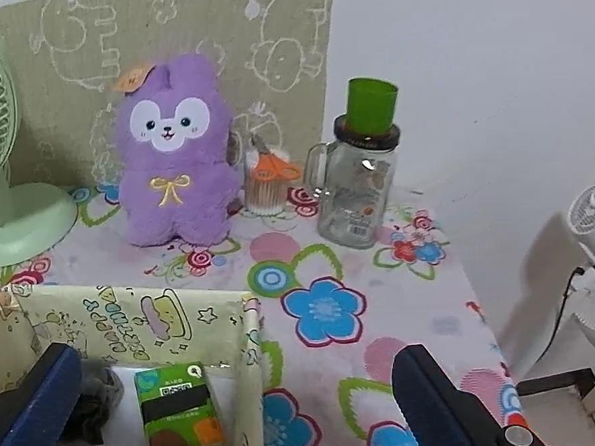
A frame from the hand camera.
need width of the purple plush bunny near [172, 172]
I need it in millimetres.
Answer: approximately 121 millimetres
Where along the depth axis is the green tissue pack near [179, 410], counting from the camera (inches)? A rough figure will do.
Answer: approximately 11 inches
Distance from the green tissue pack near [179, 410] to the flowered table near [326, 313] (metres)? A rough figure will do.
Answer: approximately 0.18 metres
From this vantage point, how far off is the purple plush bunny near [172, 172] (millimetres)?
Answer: approximately 444 millimetres
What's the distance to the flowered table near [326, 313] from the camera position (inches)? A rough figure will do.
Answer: approximately 16 inches
